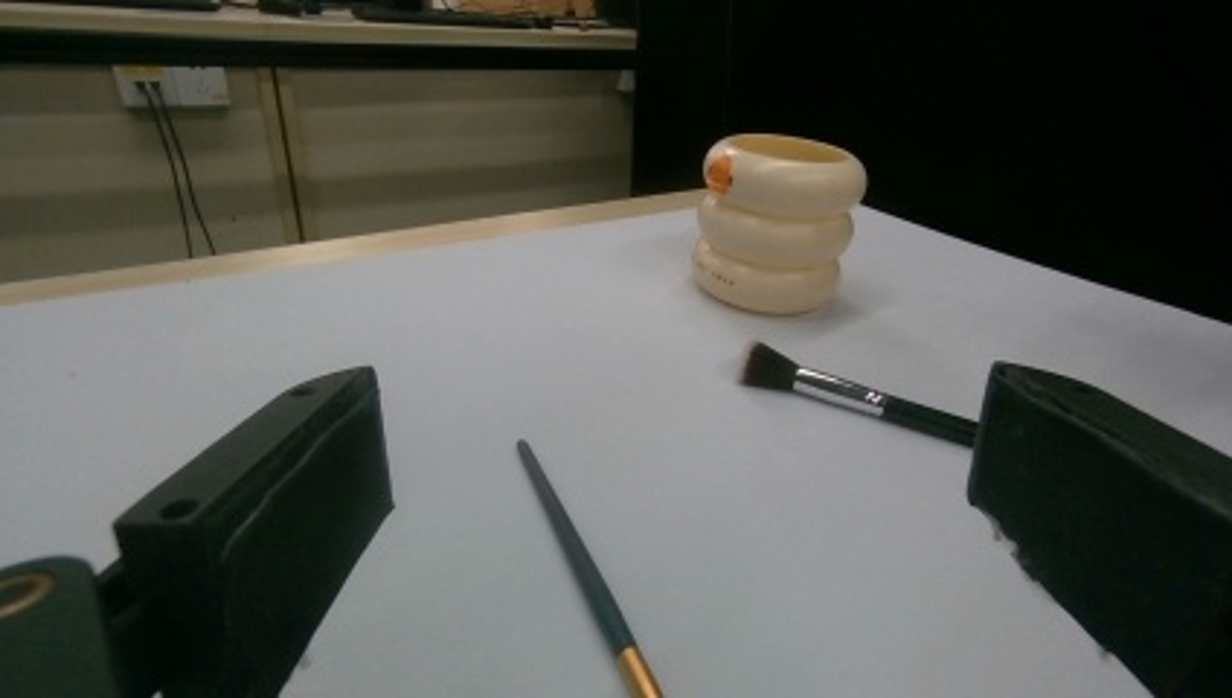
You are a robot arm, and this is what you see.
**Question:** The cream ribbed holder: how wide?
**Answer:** Around 9.9 cm across.

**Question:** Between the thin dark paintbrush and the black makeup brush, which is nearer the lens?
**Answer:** The thin dark paintbrush, by the look of it.

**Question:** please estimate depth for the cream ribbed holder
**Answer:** I'd say 38.1 cm.

